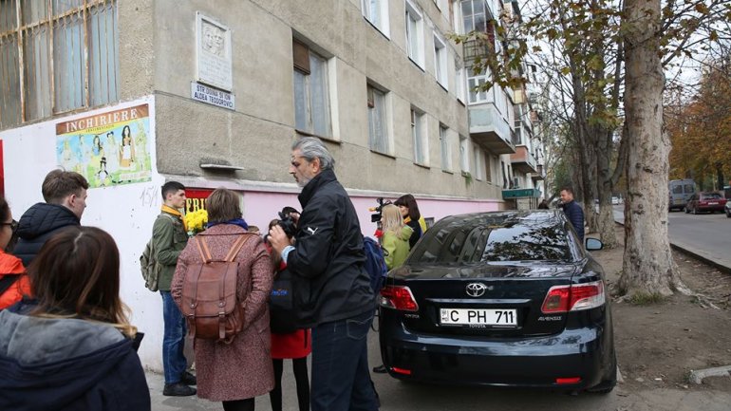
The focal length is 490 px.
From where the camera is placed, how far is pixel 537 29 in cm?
732

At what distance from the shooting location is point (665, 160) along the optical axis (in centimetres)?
654

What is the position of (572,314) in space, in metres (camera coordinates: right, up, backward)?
(1.35, -0.71, -3.20)

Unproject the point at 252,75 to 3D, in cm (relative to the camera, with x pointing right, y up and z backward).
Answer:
(-150, 171, -647)

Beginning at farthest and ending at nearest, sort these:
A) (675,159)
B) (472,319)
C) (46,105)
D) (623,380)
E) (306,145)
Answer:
(675,159), (46,105), (623,380), (472,319), (306,145)

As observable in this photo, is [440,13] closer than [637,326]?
No

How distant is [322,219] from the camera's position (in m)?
2.50

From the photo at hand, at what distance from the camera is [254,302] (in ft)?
8.46

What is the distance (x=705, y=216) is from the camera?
32.0 metres

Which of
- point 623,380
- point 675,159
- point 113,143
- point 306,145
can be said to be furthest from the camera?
point 675,159

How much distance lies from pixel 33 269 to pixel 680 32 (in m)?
7.75

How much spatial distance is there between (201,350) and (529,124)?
47.1 metres

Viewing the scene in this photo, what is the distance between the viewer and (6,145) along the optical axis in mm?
6316

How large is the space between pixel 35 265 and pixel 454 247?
10.4 ft

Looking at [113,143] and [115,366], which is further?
[113,143]

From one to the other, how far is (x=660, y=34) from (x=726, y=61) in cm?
284

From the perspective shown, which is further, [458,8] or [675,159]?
[675,159]

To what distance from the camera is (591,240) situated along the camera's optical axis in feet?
17.3

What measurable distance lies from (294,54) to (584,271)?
5.97 m

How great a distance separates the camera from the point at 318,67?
8.81 m

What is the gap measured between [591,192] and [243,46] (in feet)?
59.5

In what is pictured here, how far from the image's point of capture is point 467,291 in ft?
10.8

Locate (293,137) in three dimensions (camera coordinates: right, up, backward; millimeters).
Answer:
(-1070, 1020, -7324)
